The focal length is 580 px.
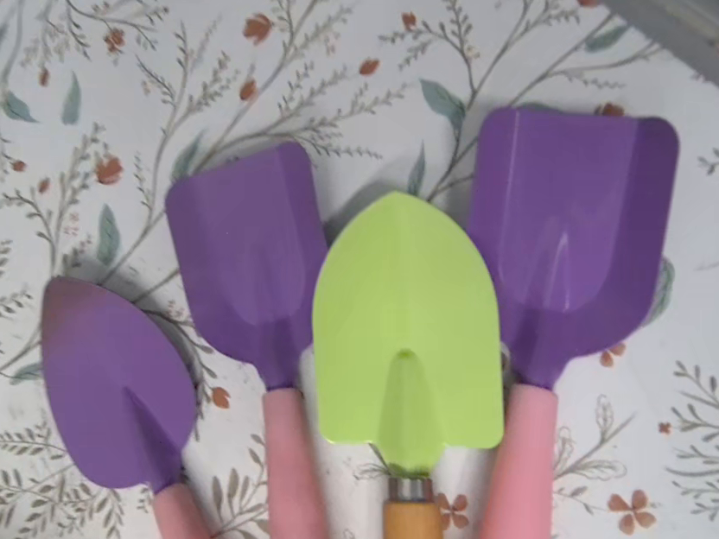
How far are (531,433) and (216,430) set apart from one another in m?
0.136

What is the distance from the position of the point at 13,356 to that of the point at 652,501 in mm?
300

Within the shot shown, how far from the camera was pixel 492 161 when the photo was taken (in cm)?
24.4

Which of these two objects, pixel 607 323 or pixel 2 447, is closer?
pixel 607 323

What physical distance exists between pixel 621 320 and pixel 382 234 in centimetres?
9.4

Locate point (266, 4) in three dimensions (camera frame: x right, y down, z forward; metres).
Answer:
(-0.051, -0.130, 0.302)

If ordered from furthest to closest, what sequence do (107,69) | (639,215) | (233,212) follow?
1. (107,69)
2. (233,212)
3. (639,215)

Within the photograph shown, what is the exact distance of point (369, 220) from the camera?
248mm

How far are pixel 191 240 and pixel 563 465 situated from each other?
178 millimetres

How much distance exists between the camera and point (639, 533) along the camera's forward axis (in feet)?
0.747

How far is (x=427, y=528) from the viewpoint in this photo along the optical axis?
222mm

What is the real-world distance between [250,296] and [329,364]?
0.049m

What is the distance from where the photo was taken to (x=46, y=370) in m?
0.268

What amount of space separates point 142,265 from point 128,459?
9.0 centimetres

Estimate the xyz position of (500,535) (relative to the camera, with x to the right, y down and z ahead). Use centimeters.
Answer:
(4.8, 8.7, 21.4)

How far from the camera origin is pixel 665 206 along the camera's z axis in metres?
0.226

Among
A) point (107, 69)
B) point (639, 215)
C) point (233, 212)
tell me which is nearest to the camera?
point (639, 215)

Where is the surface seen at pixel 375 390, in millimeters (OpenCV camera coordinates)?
(5, 47, 246)

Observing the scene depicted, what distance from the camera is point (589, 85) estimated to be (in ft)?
0.866

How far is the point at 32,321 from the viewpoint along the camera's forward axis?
0.959 feet

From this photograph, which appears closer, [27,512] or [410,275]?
[410,275]

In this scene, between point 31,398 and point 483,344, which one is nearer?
point 483,344

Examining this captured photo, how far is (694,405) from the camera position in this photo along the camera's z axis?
23.3 centimetres
